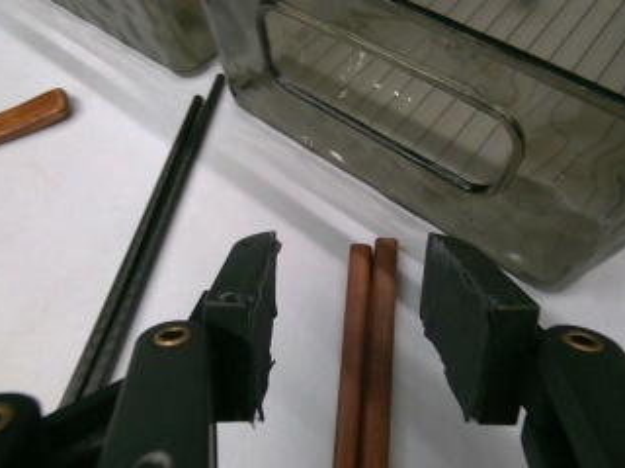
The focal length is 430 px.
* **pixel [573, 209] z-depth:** 102mm
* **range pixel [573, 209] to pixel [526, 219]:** 14mm
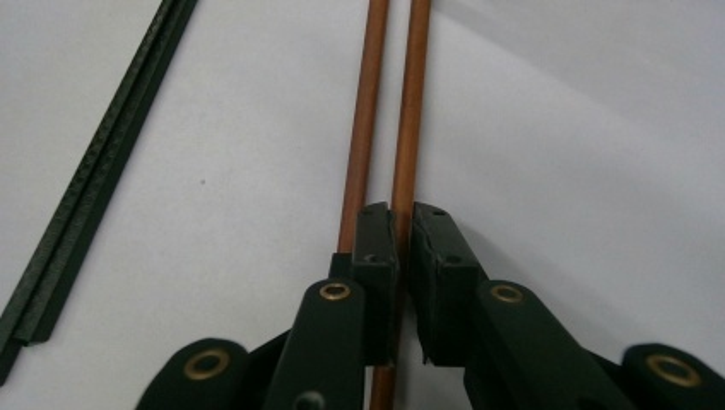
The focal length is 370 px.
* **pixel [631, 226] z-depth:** 108mm
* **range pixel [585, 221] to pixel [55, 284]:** 158mm
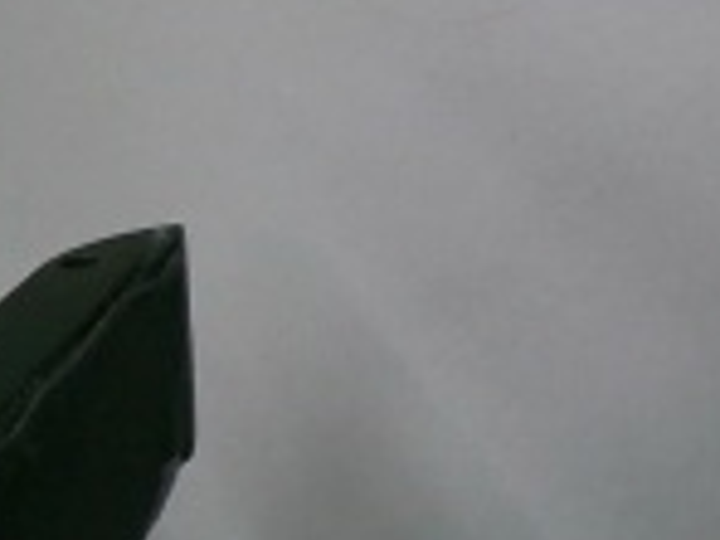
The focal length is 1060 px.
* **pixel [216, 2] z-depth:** 175mm
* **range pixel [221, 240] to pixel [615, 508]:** 64mm
